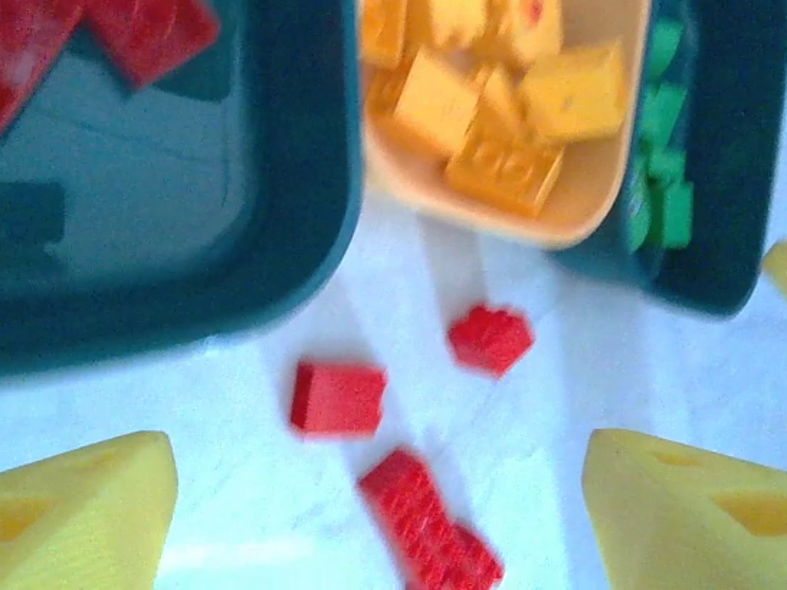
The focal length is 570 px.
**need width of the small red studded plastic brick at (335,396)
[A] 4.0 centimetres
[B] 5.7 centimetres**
[A] 4.0 centimetres

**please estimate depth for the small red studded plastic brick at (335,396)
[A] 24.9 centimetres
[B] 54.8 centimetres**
[A] 24.9 centimetres

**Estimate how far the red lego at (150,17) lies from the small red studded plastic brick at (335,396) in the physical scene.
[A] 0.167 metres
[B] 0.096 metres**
[A] 0.167 metres

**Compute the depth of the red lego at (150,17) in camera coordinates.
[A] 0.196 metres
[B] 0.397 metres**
[A] 0.196 metres

